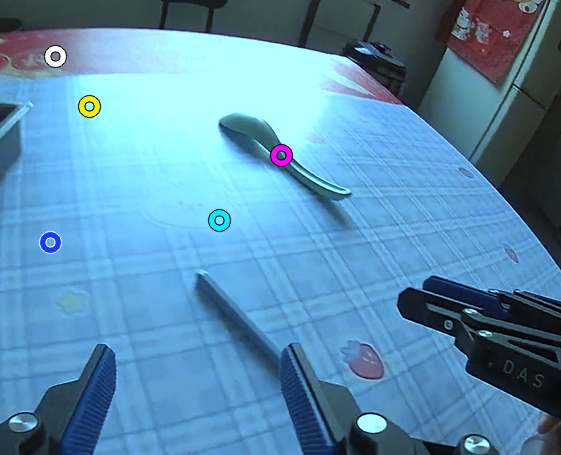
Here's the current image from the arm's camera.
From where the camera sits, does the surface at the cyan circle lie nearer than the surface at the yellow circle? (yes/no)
yes
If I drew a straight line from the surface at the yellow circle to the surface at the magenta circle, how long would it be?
approx. 181 millimetres
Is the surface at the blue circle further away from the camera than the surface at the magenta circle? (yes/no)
no
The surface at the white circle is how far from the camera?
approx. 369 millimetres
